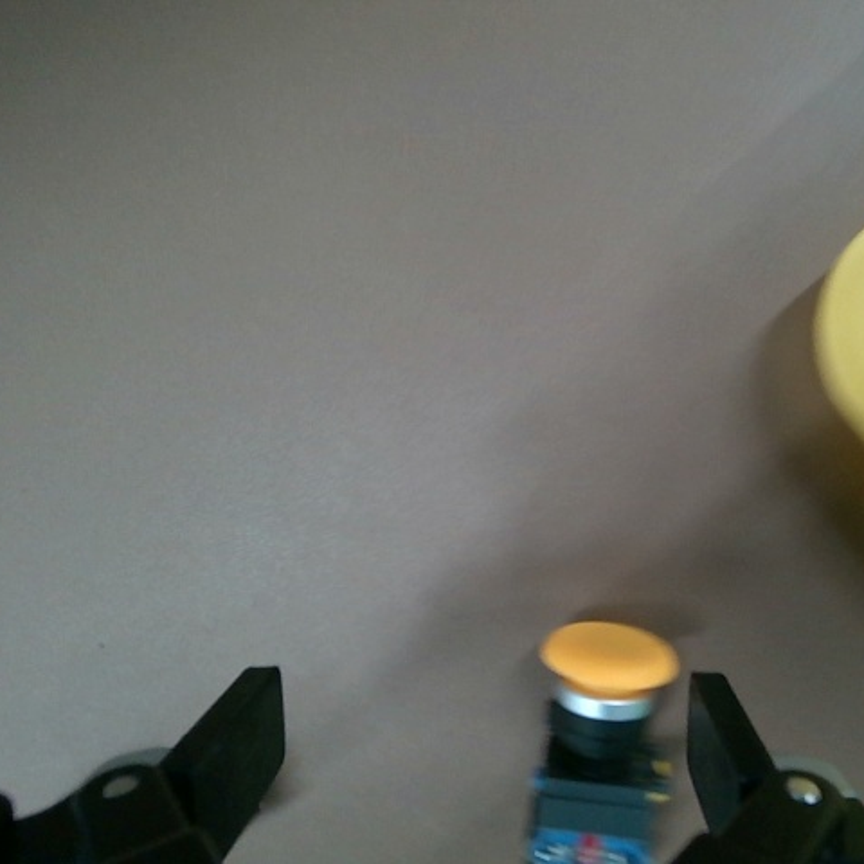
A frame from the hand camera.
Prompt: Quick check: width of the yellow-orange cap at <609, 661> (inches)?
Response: 0.9 inches

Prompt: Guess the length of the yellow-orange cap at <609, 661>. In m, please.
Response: 0.041 meters

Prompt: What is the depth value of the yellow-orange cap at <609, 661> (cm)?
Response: 20.6 centimeters

